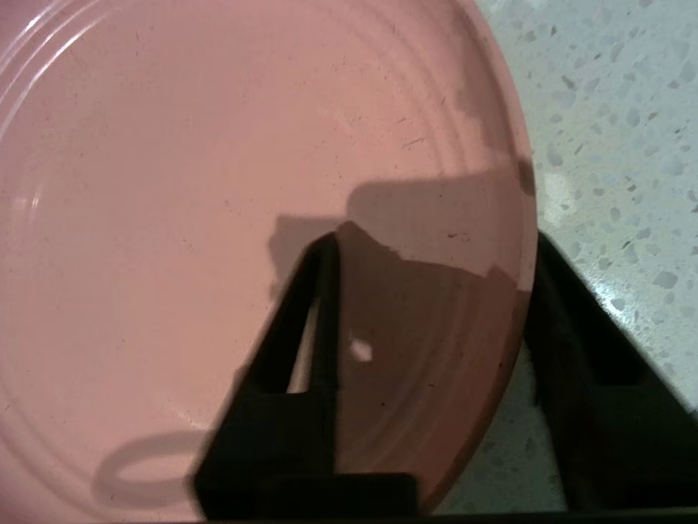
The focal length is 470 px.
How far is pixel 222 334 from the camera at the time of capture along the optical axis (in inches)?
5.96

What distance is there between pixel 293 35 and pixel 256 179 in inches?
1.74

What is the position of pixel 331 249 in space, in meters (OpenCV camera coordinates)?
(-0.005, -0.004, 0.134)

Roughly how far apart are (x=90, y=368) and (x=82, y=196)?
0.057 meters

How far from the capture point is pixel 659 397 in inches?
3.07

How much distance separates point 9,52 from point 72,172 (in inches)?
1.55

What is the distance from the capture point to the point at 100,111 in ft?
0.535

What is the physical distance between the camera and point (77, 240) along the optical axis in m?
0.165

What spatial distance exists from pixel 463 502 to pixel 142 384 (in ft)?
0.345

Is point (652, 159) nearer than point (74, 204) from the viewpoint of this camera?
Yes

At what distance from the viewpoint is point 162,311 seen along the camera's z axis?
157mm

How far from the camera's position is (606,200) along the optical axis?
0.117 metres

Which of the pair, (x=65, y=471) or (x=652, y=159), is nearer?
(x=652, y=159)

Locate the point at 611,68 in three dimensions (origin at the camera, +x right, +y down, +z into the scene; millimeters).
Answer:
(69, -51, 119)

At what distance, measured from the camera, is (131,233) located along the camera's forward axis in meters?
0.161

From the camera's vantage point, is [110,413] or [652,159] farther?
[110,413]

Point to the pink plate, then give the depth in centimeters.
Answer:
[181, 218], 15.7 centimeters

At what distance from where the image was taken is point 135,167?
161mm
